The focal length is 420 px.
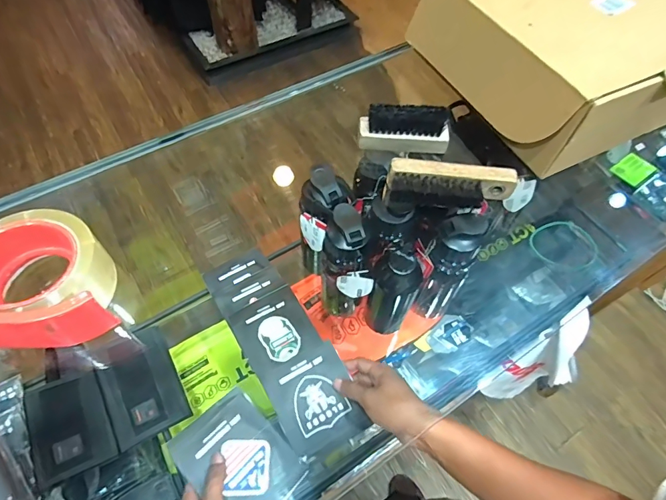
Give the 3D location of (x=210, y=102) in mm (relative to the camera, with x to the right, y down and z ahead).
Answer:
(-624, -750, 2129)

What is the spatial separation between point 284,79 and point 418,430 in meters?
2.098

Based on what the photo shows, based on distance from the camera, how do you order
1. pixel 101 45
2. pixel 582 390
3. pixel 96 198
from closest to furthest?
pixel 582 390
pixel 96 198
pixel 101 45

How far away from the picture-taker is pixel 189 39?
2.261 metres

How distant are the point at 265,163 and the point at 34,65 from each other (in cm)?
136.8

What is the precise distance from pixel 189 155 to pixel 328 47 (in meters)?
1.039

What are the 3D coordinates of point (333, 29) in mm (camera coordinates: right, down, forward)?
(2, -1261, 2388)

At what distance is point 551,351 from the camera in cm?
105.5

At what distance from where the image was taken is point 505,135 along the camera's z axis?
17.67 inches

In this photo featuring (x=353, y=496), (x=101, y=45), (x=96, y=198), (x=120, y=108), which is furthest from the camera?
(x=101, y=45)

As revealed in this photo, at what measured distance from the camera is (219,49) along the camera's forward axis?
2.222 meters

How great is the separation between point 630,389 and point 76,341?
1747 mm

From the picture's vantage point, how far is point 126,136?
6.636 feet

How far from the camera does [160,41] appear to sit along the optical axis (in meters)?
2.352

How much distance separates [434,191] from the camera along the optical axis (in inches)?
15.88

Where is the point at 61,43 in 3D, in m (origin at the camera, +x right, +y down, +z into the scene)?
(-1.502, -1.142, 2.318)

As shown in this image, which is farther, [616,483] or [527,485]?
[616,483]

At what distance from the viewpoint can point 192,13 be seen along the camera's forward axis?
7.124ft

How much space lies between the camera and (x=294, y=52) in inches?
91.71

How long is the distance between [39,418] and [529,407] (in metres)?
1.435

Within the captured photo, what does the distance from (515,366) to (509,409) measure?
420mm

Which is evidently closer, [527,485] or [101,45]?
[527,485]

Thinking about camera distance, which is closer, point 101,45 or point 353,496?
point 353,496
